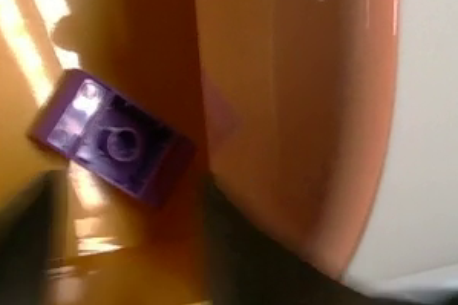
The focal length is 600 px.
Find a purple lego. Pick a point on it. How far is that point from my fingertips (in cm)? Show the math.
Where the fingertips would meet: pixel (126, 184), depth ≈ 14.9 cm
Purple lego: pixel (88, 123), depth ≈ 22.8 cm
Ahead = object depth - fingertip depth = 22.8 - 14.9 = 7.9 cm
Right of the fingertips ≈ -1.8 cm
Down from the fingertips ≈ -1.4 cm
Distance = √(ahead² + right² + down²) = √(7.9² + (-1.8)² + (-1.4)²) = 8.2 cm
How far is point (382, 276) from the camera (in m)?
0.135
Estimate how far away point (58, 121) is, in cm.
22.7
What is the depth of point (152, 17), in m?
0.249
